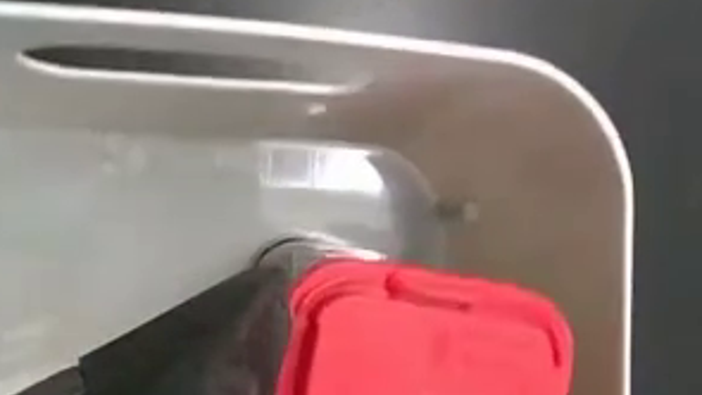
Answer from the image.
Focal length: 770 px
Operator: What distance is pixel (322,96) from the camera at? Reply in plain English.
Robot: Around 16.1 centimetres.
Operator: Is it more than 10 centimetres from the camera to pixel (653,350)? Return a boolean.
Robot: true
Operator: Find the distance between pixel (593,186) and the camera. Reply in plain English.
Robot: Pixel (593,186) sits about 13.7 centimetres away.
